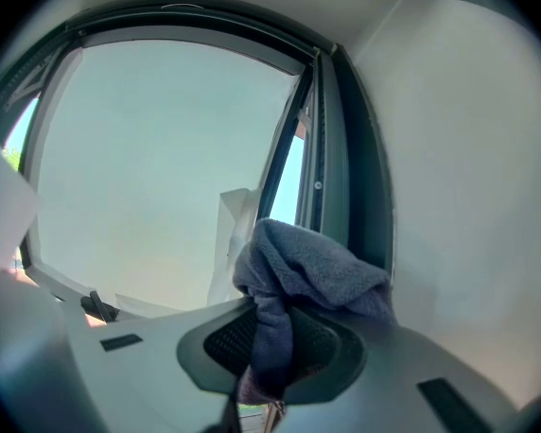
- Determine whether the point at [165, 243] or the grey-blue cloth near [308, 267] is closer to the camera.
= grey-blue cloth near [308, 267]
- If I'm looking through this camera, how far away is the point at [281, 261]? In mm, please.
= 90
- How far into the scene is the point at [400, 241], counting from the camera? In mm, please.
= 86
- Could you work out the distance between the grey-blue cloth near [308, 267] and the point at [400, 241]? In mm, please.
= 78
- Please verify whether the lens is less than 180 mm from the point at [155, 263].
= no
